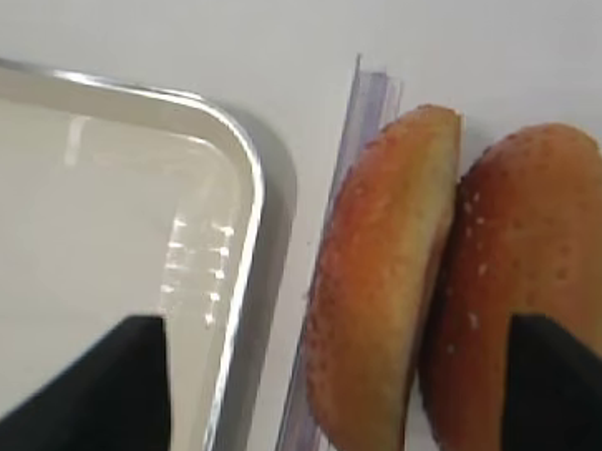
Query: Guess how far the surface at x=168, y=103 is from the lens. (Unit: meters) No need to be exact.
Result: about 0.25 m
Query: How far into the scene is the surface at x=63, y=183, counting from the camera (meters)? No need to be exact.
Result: about 0.28 m
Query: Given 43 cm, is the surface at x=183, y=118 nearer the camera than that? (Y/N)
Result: Y
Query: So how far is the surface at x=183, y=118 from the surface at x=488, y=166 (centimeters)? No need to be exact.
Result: about 11 cm
